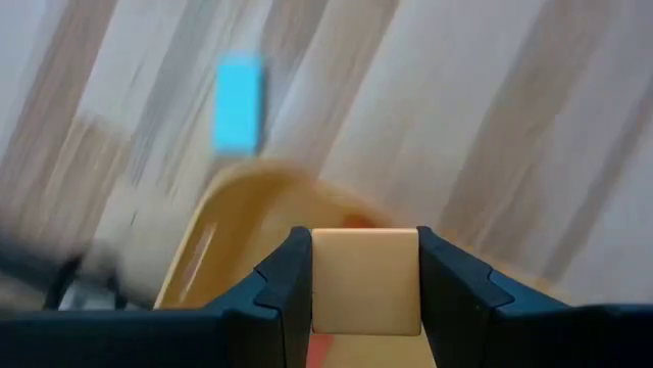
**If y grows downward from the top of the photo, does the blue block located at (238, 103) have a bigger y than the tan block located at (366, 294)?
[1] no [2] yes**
1

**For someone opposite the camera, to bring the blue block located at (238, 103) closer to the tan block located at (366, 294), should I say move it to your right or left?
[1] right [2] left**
2

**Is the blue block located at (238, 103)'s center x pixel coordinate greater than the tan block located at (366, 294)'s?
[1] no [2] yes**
1

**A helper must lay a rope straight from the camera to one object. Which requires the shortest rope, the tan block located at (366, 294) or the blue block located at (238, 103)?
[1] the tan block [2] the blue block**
1

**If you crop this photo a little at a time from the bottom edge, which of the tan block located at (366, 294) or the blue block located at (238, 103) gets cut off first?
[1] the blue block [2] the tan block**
2

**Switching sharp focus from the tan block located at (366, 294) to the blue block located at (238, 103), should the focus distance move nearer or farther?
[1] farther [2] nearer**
1

